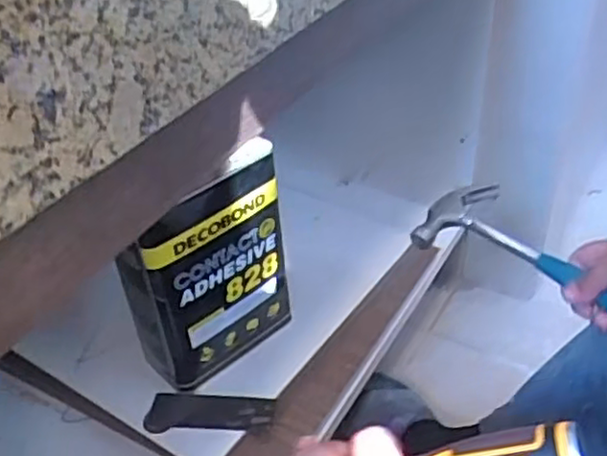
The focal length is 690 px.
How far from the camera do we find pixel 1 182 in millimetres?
279

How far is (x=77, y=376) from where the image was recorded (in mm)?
811

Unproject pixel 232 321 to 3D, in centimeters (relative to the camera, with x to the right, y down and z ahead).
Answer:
(-7.6, 10.1, 75.7)

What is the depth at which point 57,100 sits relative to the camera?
28.9cm

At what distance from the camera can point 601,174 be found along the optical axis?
1.309 m

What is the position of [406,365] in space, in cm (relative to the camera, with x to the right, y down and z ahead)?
(15.4, 20.6, 103.0)

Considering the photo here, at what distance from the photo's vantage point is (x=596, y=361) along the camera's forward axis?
0.691 m

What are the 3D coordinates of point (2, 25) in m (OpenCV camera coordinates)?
(-0.108, -0.073, 0.259)

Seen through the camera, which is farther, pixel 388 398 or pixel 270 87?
pixel 388 398

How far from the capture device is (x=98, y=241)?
14.90 inches

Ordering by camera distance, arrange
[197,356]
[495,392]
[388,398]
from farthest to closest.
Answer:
[495,392]
[388,398]
[197,356]

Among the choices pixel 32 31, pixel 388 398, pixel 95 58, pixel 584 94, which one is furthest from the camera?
pixel 584 94

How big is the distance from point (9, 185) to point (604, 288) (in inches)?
19.49

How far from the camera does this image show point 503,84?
1015mm

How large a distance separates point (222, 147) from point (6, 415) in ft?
1.680

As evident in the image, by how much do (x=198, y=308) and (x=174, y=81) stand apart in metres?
0.408

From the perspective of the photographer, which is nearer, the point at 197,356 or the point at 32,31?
the point at 32,31

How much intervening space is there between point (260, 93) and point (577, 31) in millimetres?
816

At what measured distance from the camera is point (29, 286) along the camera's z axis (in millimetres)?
348

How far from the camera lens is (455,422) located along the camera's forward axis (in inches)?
38.19

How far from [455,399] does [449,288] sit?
19.7cm

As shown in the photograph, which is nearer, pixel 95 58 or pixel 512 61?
pixel 95 58

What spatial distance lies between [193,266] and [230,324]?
10.2cm
